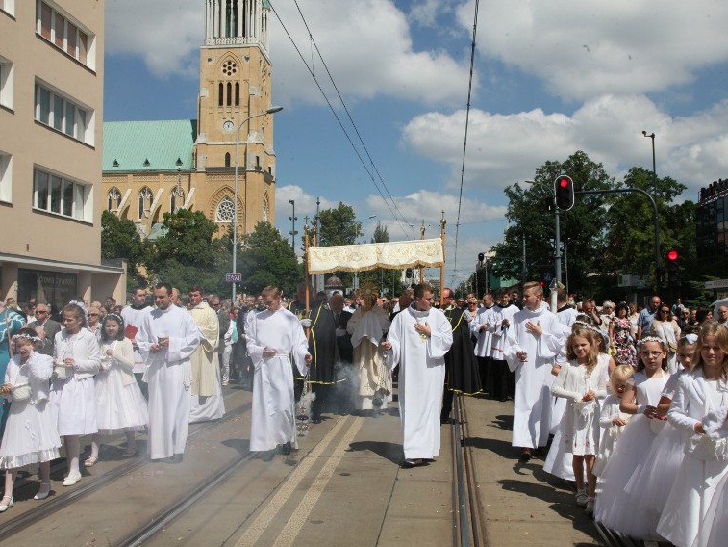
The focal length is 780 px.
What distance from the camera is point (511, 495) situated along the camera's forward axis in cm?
708

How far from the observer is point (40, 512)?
6.35 m

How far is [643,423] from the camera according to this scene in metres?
5.79

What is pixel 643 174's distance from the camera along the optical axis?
196 ft

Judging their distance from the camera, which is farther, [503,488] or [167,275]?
[167,275]

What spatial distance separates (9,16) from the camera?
71.8 ft

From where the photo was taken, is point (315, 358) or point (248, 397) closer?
point (315, 358)

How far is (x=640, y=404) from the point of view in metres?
5.79

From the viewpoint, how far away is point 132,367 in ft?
29.4

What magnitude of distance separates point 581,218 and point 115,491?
55.3 meters

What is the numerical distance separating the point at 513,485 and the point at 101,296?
2441cm

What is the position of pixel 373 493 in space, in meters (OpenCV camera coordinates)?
(0.09, 1.99, 7.09)

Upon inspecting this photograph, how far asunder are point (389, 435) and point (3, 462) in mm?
5038

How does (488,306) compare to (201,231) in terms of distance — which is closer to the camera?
(488,306)

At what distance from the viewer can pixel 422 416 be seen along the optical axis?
8.44 meters

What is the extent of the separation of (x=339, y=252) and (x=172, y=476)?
1021 cm

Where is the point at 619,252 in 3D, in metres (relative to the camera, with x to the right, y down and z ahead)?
(18.72, -1.51, 56.87)

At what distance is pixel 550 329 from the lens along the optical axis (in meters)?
8.73

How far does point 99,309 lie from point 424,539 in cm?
890

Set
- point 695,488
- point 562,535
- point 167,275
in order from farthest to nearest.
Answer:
1. point 167,275
2. point 562,535
3. point 695,488

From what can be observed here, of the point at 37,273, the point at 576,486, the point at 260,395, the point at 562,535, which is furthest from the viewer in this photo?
the point at 37,273

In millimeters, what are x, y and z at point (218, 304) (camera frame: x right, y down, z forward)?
(-3255, 701, 17568)

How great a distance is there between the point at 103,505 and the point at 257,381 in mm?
2738
